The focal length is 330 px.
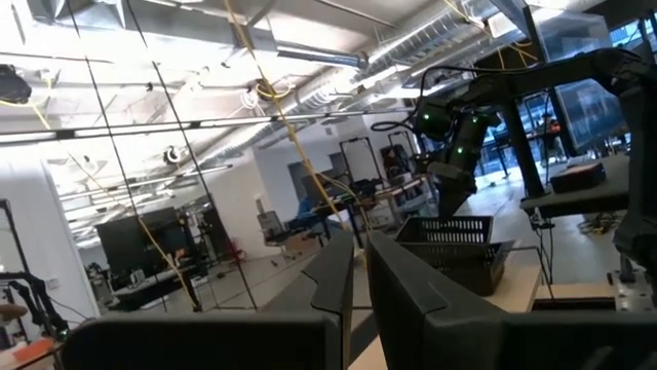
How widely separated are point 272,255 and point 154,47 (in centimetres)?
360.9

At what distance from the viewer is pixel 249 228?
546.5 cm

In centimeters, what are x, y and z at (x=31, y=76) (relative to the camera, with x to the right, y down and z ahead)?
(-269.9, -100.3, 295.7)

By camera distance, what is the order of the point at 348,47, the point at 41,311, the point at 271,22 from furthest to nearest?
1. the point at 348,47
2. the point at 271,22
3. the point at 41,311

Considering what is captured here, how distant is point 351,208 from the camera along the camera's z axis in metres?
4.84

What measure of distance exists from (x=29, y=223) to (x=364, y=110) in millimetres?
4602

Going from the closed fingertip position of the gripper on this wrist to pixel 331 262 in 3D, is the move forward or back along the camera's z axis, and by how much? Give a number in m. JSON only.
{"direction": "back", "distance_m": 0.031}

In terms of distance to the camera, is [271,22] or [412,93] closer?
[271,22]

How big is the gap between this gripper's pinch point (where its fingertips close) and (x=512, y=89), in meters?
0.58

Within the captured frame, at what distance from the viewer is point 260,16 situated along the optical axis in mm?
3214

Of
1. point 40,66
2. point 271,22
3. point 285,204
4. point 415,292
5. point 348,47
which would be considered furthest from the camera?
point 285,204

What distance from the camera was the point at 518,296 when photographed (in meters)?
0.49

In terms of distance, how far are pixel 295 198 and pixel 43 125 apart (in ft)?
11.15

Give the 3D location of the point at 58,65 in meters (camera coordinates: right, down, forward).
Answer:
(-2.409, -1.083, 2.894)

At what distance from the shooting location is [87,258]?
3788mm

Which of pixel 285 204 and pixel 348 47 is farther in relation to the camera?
pixel 285 204

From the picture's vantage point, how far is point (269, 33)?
3.34 m

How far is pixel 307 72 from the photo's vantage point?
4.83 metres

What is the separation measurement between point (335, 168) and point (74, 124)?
11.444 ft

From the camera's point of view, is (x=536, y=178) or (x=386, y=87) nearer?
(x=536, y=178)

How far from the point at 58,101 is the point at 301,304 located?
4.48 metres

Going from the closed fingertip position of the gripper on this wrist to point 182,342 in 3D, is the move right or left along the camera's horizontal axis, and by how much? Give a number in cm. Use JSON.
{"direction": "left", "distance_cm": 2.6}

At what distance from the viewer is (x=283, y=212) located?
5.62 meters

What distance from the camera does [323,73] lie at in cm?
490.1

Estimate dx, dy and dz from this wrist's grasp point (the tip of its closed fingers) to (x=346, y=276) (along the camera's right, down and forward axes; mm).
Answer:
(-7, 0, -37)

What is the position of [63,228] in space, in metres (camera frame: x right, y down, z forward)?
(-2.952, 0.446, 3.615)

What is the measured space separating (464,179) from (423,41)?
4298 millimetres
